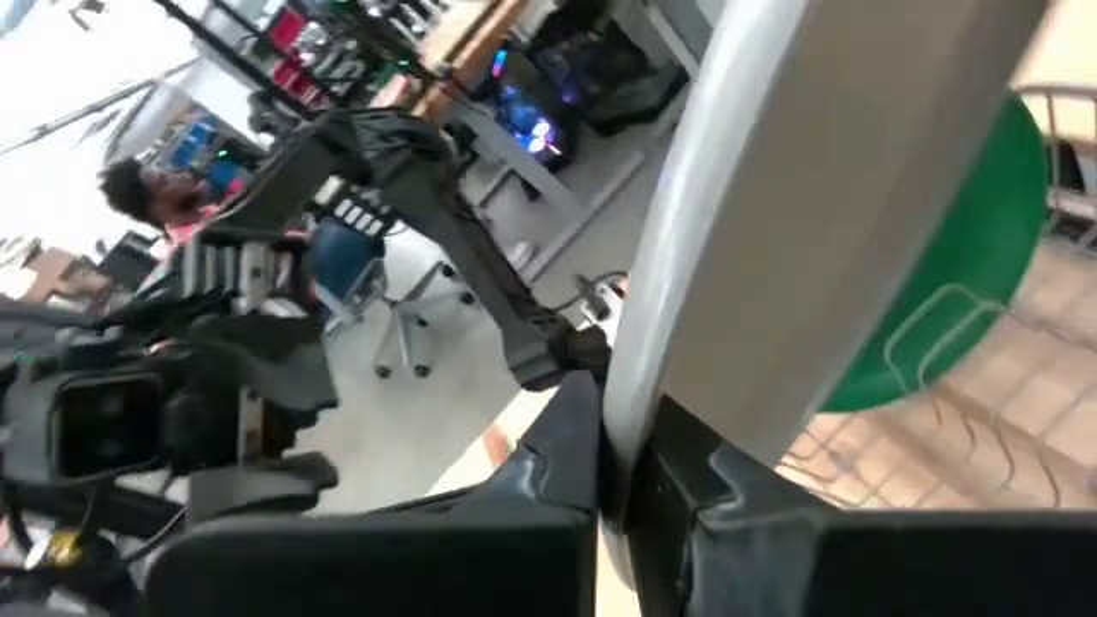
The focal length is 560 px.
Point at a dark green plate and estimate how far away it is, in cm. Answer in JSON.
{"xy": [977, 257], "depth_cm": 39.7}
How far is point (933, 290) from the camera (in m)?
0.41
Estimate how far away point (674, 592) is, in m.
0.07
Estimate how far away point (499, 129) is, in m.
2.02
